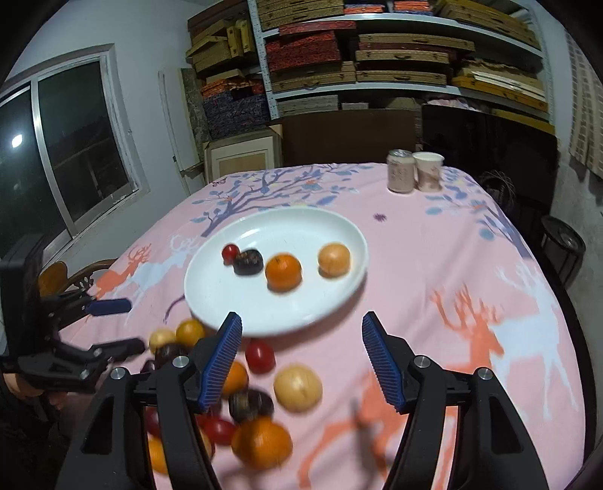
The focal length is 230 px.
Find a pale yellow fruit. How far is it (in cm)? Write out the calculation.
Pixel: (334, 259)
Endpoints: (334, 242), (334, 278)
Size in the image = 278 - 242 = 36 px
Real size: about 4.6 cm
Depth = focal length * real size / size in the image = 230 * 4.6 / 36 = 29.4 cm
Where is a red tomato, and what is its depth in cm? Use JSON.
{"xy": [230, 252], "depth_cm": 34.0}
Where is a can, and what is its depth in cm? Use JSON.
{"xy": [400, 171], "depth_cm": 45.2}
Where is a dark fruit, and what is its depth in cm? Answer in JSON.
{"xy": [247, 262], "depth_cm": 31.7}
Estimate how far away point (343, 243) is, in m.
0.34
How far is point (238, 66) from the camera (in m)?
1.32
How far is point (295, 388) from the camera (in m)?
0.17
